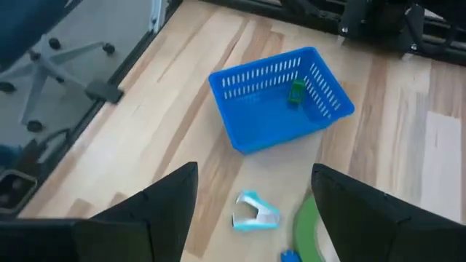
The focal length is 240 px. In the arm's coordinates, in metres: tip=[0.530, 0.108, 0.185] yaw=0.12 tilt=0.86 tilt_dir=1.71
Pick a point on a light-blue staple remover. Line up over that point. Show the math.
Light-blue staple remover: pixel (256, 211)
Spot straight below the gripper: (247, 224)
Gap right in the picture ≈ 0.011 m
Gap up in the picture ≈ 0.016 m
Picture right, in the arm's axes = (cos(yaw), sin(yaw)) = (cos(0.12), sin(0.12)) = (0.993, 0.120)
Picture up, in the arm's axes = (-sin(yaw), cos(yaw)) = (-0.120, 0.993)
Move = gap right × picture right + gap up × picture up = 0.011 × (0.993, 0.120) + 0.016 × (-0.120, 0.993) = (0.009, 0.017) m
New position = tip + move = (0.530, 0.108) + (0.009, 0.017) = (0.539, 0.125) m
Length of the move = √(0.009² + 0.017²) = 0.019 m
Lined up before moving (within 0.02 m)? 0.019 < 0.02, so yes
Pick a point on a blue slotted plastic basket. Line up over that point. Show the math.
Blue slotted plastic basket: pixel (280, 98)
Spot straight below the gripper: (247, 224)
Gap right in the picture ≈ 0.054 m
Gap up in the picture ≈ 0.178 m
Picture right, in the arm's axes = (cos(yaw), sin(yaw)) = (cos(0.12), sin(0.12)) = (0.993, 0.120)
Picture up, in the arm's axes = (-sin(yaw), cos(yaw)) = (-0.120, 0.993)
Move = gap right × picture right + gap up × picture up = 0.054 × (0.993, 0.120) + 0.178 × (-0.120, 0.993) = (0.032, 0.183) m
New position = tip + move = (0.530, 0.108) + (0.032, 0.183) = (0.562, 0.291) m
Length of the move = √(0.032² + 0.183²) = 0.186 m
Lined up before moving (within 0.02 m)? 0.186 ≥ 0.02, so no
